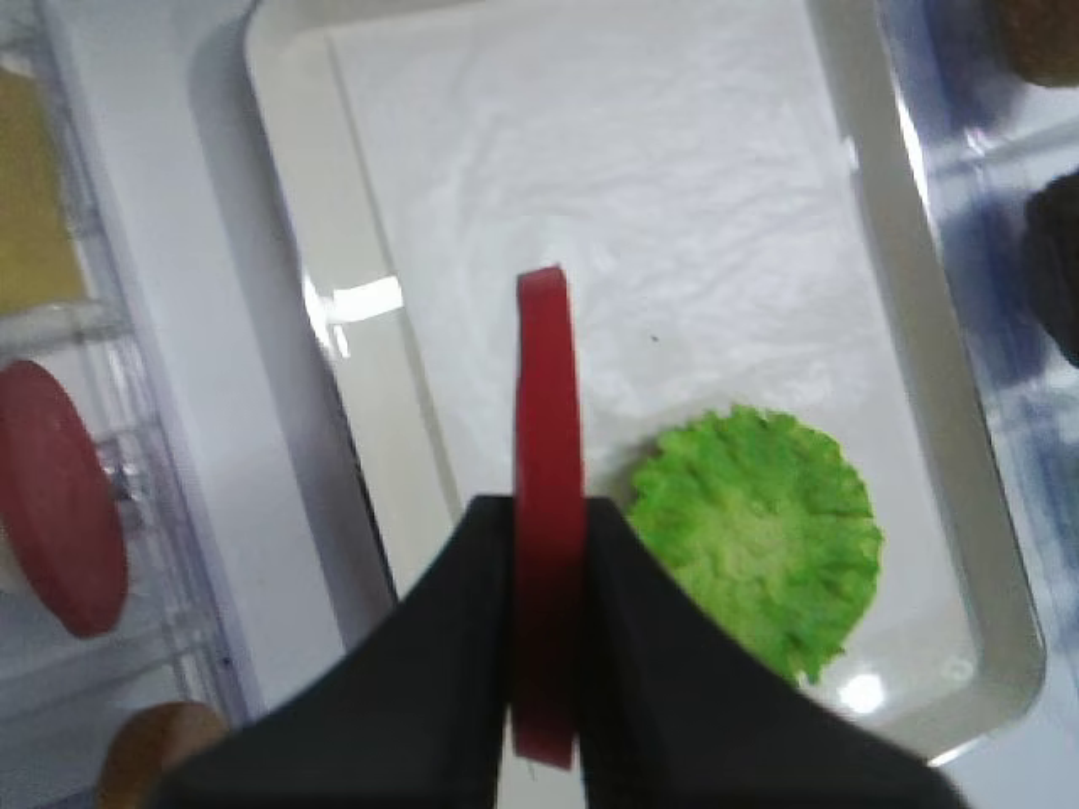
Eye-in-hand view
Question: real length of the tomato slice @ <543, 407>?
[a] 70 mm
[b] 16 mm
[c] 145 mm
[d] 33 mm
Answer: a

